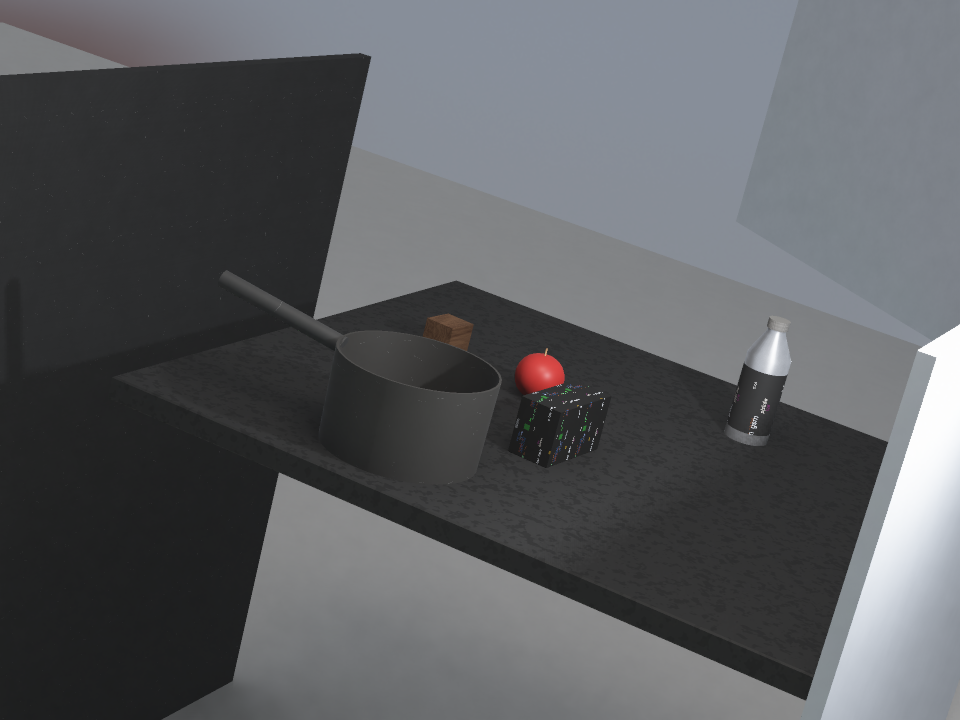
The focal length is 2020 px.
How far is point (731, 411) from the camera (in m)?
2.767
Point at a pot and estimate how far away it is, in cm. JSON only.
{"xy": [390, 410], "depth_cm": 229.5}
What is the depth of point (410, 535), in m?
4.360
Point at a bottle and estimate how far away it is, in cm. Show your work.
Location: (760, 386)
Endpoints: (743, 443), (780, 317)
Apparent size = √((780 - 743)² + (443 - 317)²) = 131 px
Real size ≈ 17.9 cm
Depth = focal length × real size / apparent size = 2020 × 17.9 / 131 = 276.0 cm
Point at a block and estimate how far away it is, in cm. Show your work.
Location: (449, 330)
Endpoints: (426, 322), (470, 336)
Apparent size = √((470 - 426)² + (336 - 322)²) = 46 px
Real size ≈ 6.8 cm
Depth = focal length × real size / apparent size = 2020 × 6.8 / 46 = 298.6 cm
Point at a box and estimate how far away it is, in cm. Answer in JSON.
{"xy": [559, 423], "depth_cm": 246.0}
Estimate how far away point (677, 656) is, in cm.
409.3
